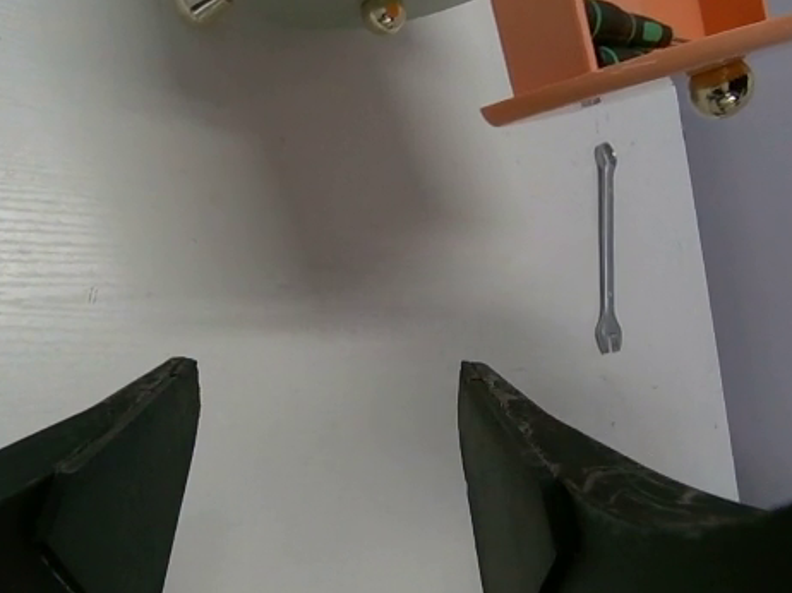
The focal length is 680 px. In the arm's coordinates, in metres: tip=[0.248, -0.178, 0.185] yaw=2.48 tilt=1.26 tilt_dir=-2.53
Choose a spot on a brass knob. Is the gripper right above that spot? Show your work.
Brass knob: at (724, 89)
Going straight down, the gripper lands at: (56, 418)
Error right in the picture ~ 0.156 m
Error up in the picture ~ 0.118 m
Picture right, in the arm's axes = (cos(yaw), sin(yaw)) = (cos(2.48), sin(2.48)) = (-0.789, 0.614)
Picture up, in the arm's axes = (-sin(yaw), cos(yaw)) = (-0.614, -0.789)
Move = error right * picture right + error up * picture up = 0.156 * (-0.789, 0.614) + 0.118 * (-0.614, -0.789) = (-0.196, 0.003) m
New position = tip + move = (0.248, -0.178) + (-0.196, 0.003) = (0.052, -0.175) m
Length of the move = sqrt((-0.196)**2 + 0.003**2) = 0.196 m
Lined up (within 0.02 m)? 0.196 >= 0.02, so no
